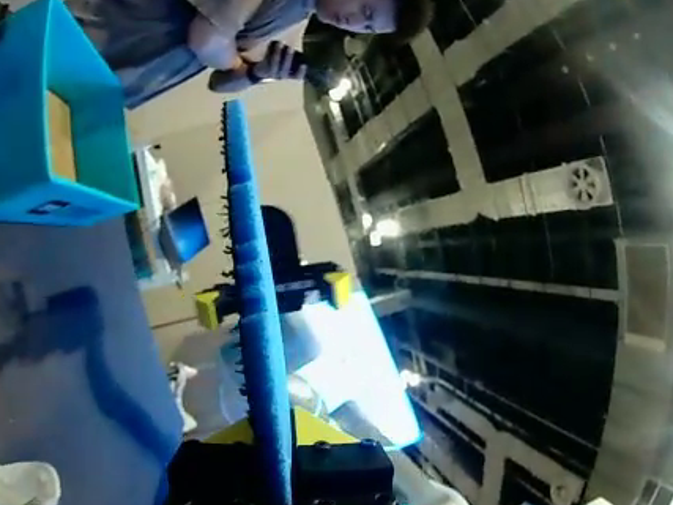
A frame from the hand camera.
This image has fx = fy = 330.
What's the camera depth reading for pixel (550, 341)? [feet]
It's 11.3 feet away.
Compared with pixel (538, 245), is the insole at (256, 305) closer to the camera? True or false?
true
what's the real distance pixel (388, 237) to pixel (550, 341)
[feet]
Looks like 10.8 feet.
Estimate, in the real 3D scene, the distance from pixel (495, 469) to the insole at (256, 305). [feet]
Estimated: 20.1 feet.
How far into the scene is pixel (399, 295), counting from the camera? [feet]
The camera is 19.3 feet from pixel (399, 295).
